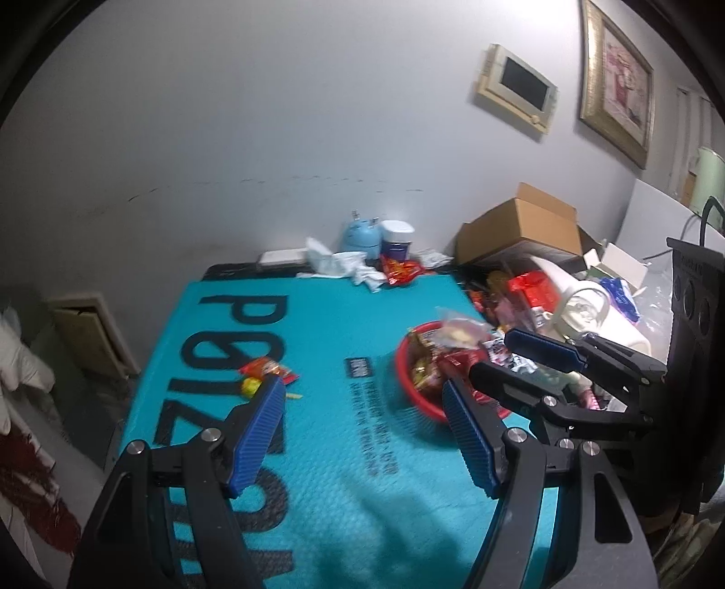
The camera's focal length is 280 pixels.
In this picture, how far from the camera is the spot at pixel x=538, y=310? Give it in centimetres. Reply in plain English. The estimated depth of the spot at pixel x=538, y=310 from the camera is 45.3 centimeters.
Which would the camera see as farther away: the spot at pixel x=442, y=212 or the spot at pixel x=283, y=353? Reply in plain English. Of the spot at pixel x=442, y=212 and the spot at pixel x=283, y=353, the more remote from the camera is the spot at pixel x=442, y=212.
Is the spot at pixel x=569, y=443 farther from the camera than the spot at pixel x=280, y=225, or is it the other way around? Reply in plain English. Looking at the spot at pixel x=569, y=443 and the spot at pixel x=280, y=225, the one further back is the spot at pixel x=280, y=225.
